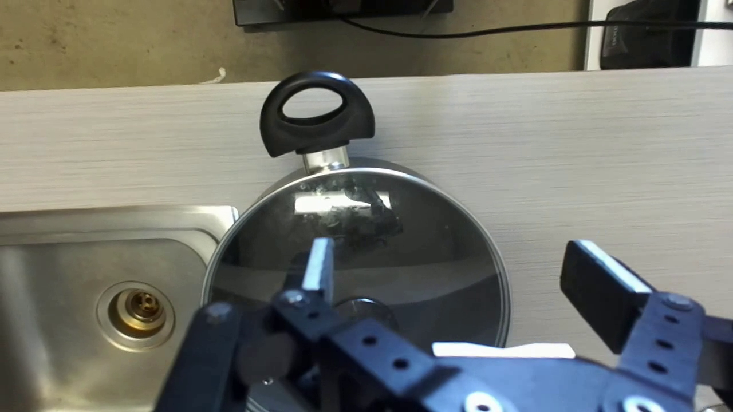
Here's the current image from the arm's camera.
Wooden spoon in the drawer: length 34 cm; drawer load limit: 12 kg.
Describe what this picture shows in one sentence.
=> A robot gripper reaches over a lidded pan with a black handle, which sits on a light countertop beside a metal sink.
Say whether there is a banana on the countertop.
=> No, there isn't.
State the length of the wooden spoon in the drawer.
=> The wooden spoon is 34 cm long.
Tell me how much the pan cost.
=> Can't tell from the photo.
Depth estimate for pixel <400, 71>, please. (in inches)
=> ~50.3 in
